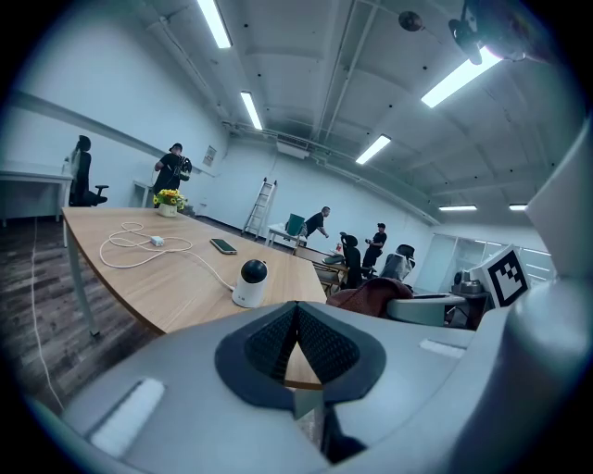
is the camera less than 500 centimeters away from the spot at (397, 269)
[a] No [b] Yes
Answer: [b] Yes
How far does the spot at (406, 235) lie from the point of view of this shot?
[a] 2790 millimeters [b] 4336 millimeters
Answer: [b] 4336 millimeters
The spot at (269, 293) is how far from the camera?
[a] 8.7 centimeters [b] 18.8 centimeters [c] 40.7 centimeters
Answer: [c] 40.7 centimeters
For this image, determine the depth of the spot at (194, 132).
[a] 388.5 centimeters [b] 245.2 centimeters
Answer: [b] 245.2 centimeters
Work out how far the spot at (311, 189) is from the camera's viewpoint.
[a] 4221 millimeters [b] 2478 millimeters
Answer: [a] 4221 millimeters
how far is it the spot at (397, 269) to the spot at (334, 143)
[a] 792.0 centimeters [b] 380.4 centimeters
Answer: [b] 380.4 centimeters
